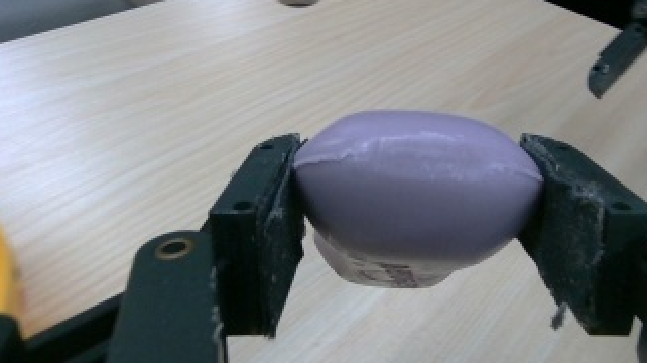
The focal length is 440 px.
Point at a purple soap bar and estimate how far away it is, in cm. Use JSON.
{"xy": [420, 182], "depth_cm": 7.8}
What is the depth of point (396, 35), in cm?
47.5
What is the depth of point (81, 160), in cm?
29.5
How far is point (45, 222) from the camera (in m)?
0.255
